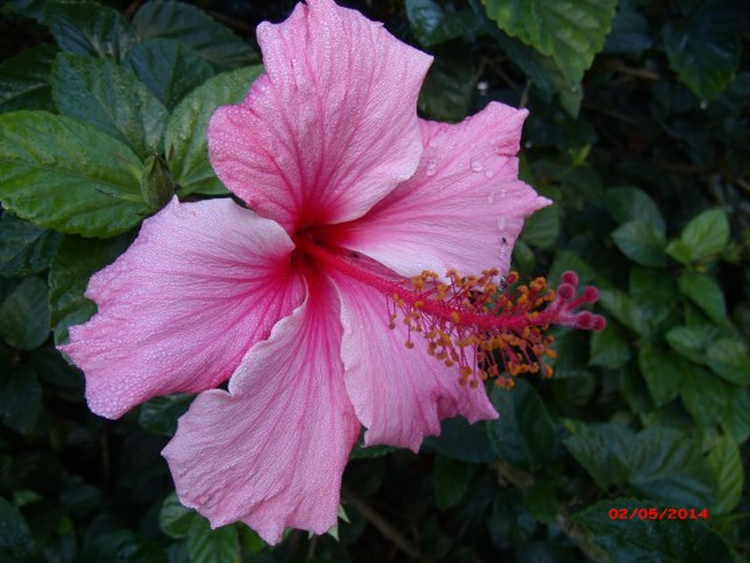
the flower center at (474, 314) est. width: 2.7 centimeters
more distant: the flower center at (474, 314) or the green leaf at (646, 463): The green leaf
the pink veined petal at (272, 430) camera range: 25.1 centimeters
